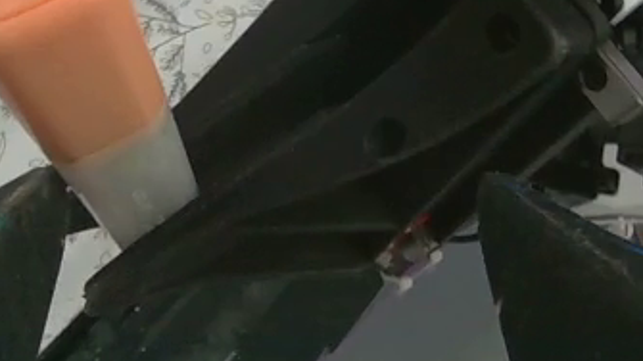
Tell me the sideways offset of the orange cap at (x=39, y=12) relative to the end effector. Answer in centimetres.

2.8 left

